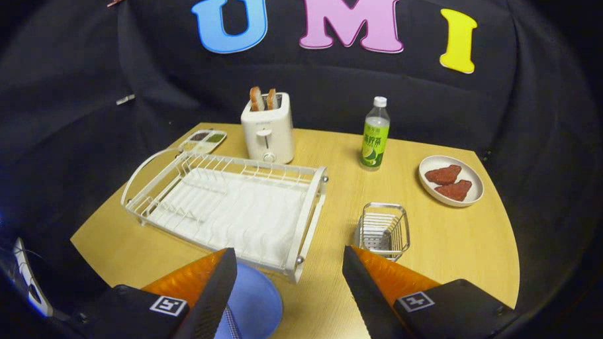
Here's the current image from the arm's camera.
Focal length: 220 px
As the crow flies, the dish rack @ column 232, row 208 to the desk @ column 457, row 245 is 0.479 metres.
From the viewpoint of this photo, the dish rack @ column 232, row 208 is 0.437 metres away.
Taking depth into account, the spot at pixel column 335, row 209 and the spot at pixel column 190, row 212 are 0.311 metres apart.
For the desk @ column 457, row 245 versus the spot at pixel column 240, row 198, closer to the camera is the desk @ column 457, row 245.
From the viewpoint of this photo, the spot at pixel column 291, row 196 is 0.461 metres away.
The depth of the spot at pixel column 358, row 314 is 0.242 metres.
